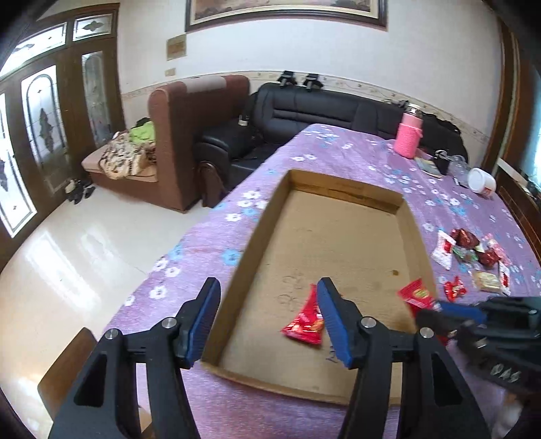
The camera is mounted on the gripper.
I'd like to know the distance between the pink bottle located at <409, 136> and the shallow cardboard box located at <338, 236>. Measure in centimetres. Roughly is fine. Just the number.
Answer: 53
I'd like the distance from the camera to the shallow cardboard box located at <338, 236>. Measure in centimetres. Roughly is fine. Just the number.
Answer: 27
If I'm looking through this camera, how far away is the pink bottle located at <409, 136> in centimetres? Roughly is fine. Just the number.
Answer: 51
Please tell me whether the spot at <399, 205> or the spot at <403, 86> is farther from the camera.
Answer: spot at <403, 86>
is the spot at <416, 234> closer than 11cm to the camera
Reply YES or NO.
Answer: NO
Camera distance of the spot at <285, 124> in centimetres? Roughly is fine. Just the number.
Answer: 144
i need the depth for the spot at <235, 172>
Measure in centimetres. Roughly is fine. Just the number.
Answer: 124
